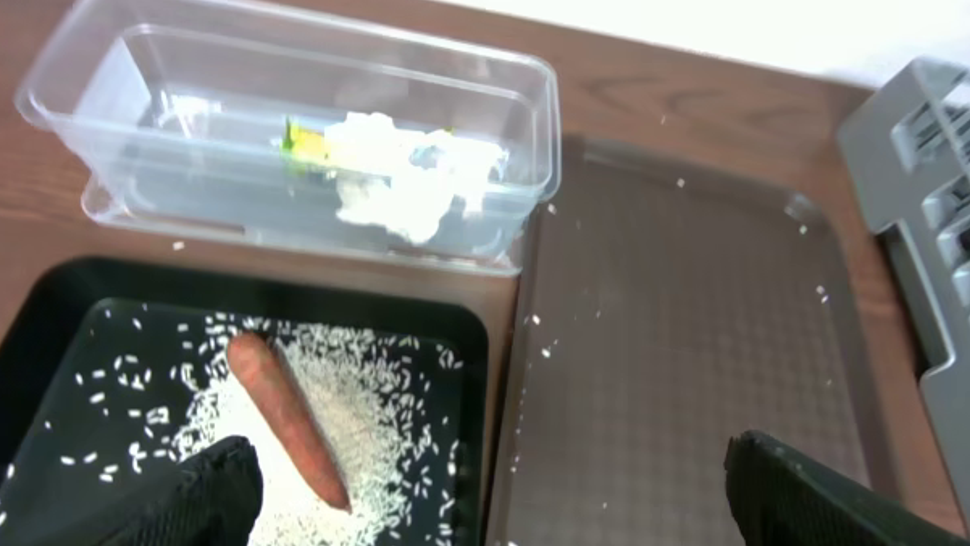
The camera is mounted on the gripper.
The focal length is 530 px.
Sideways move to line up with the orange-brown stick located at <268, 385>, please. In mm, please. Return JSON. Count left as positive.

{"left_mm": 131}

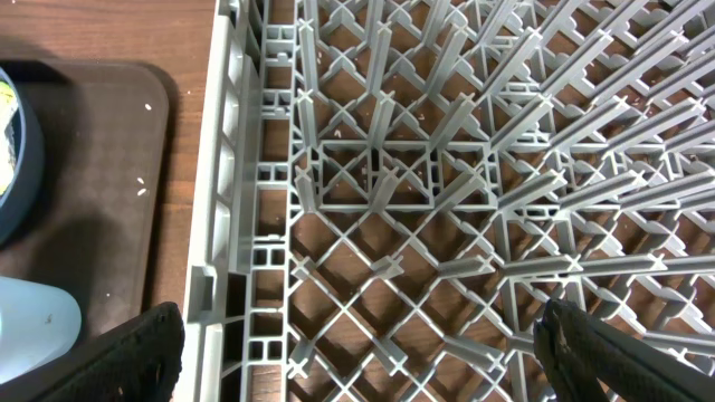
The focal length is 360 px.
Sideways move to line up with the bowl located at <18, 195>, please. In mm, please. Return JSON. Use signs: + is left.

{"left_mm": 236}

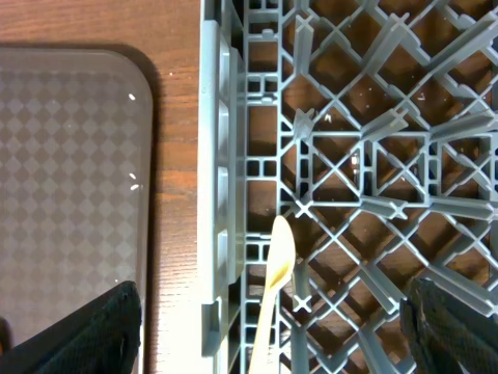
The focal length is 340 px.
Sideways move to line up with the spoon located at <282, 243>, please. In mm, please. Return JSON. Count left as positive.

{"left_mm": -11}

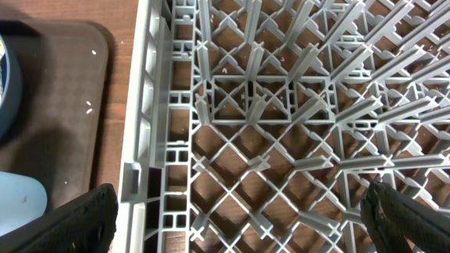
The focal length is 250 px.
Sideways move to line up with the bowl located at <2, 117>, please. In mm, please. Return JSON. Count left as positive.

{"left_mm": 237}

